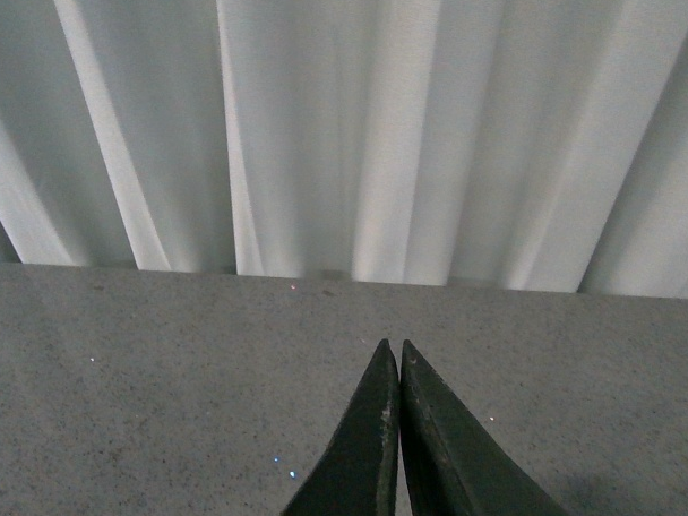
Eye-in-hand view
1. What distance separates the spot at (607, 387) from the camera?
17.2in
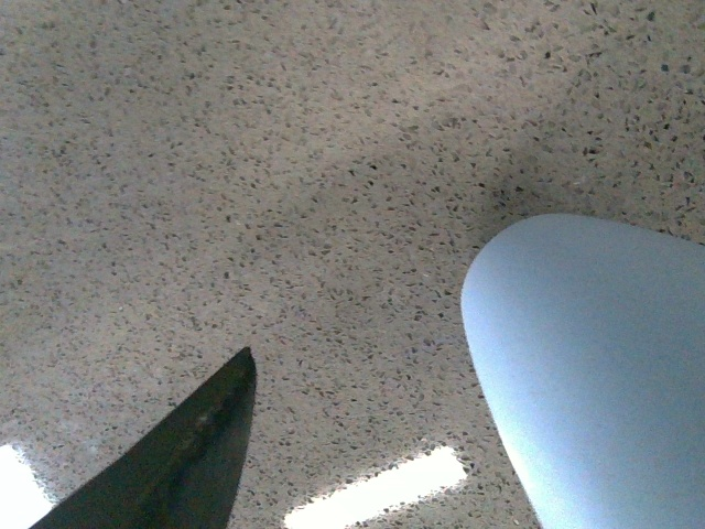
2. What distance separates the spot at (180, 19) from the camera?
7.0in
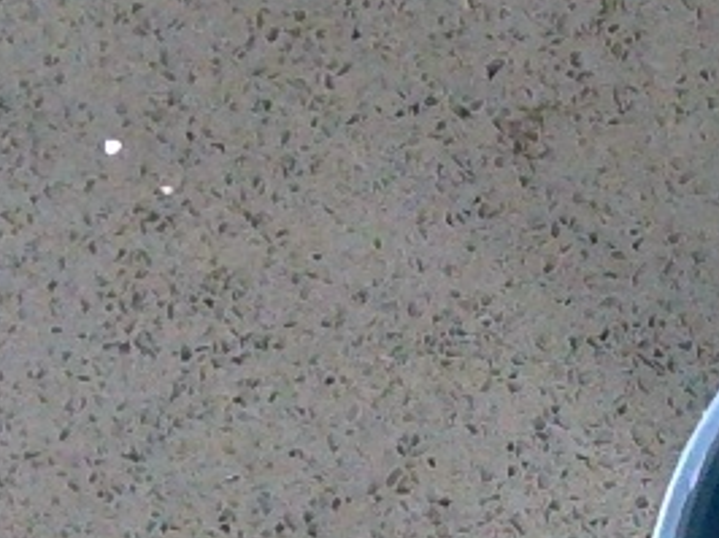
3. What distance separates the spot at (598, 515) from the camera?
7.7in
